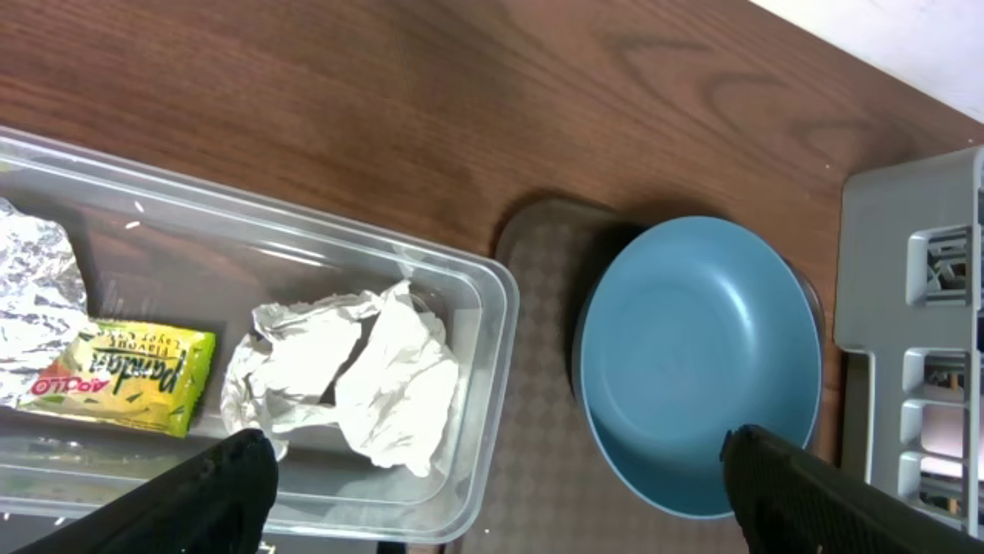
gripper approach distance the foil seen at x=42, y=287	5.9 inches
side shift to align with the foil seen at x=42, y=287	left by 9.0 inches
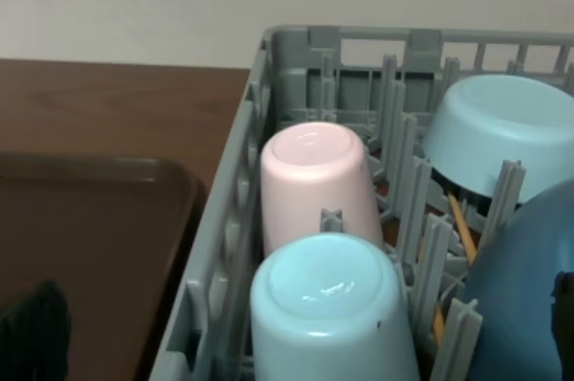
gripper approach distance the light blue cup seen at x=329, y=321	2.2 inches
side shift to align with the light blue cup seen at x=329, y=321	right by 0.4 inches
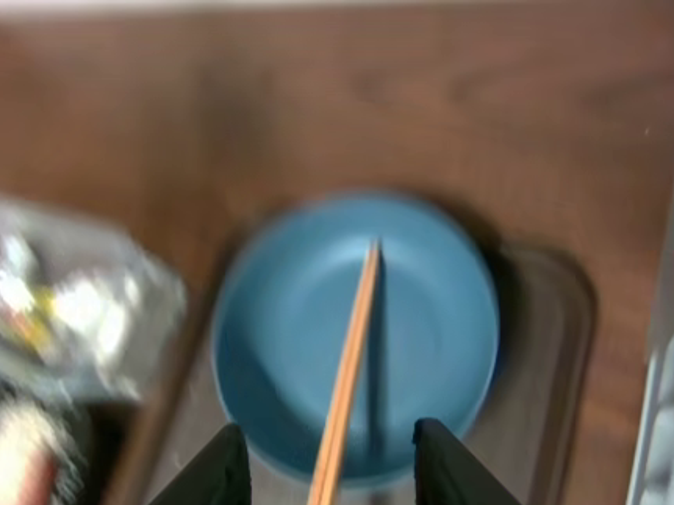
gripper approach distance the wooden chopstick seen at x=333, y=436	7.0 inches
side shift to align with the wooden chopstick seen at x=333, y=436	right by 0.3 inches
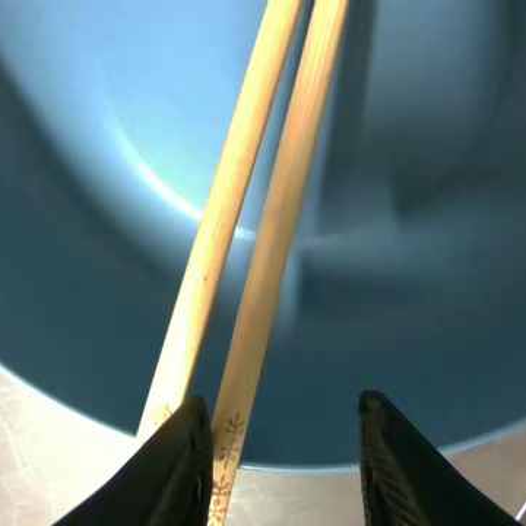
gripper approach distance the wooden chopstick seen at x=323, y=38	1.4 inches
side shift to align with the wooden chopstick seen at x=323, y=38	right by 0.4 inches
